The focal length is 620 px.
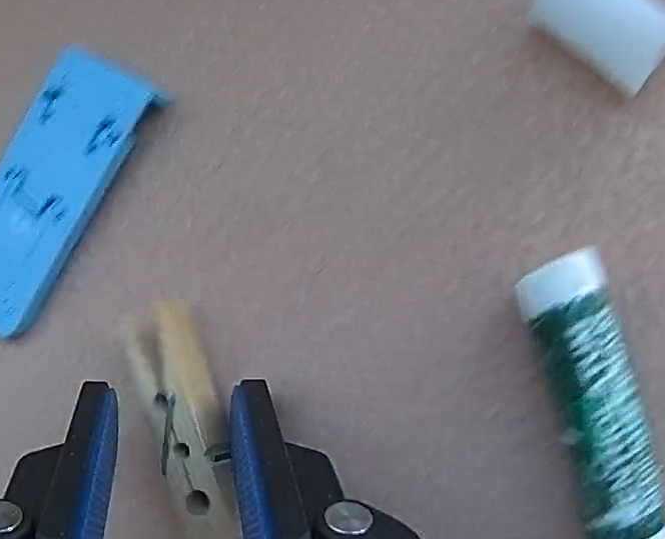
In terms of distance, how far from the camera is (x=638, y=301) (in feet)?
0.368

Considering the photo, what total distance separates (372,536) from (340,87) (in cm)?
9.7

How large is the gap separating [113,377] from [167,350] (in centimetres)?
1.9

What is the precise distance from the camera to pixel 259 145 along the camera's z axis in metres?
0.140

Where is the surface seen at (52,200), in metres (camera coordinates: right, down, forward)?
(-0.071, -0.018, 0.146)

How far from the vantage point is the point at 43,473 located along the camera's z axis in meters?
0.086

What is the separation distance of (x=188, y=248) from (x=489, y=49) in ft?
0.271

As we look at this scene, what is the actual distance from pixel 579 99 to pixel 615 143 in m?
0.012

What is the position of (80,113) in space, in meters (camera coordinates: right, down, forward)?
(-0.064, -0.041, 0.147)

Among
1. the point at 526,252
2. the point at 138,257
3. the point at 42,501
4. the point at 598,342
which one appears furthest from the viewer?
the point at 138,257

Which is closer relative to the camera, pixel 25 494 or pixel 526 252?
pixel 25 494

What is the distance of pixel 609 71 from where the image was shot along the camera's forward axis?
116 mm

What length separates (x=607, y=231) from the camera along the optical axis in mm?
116

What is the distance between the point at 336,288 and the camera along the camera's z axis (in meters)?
0.129

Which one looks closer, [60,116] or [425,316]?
[425,316]

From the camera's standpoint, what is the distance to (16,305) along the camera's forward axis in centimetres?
14.6

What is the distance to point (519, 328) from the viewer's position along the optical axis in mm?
118

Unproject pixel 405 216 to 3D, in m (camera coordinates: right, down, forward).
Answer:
(0.015, -0.011, 0.128)

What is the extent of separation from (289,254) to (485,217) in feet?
0.139

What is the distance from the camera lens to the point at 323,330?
0.128 m

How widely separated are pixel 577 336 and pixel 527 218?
0.097ft

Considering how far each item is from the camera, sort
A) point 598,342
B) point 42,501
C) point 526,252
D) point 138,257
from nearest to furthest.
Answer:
point 42,501 → point 598,342 → point 526,252 → point 138,257

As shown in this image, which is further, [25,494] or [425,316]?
[425,316]
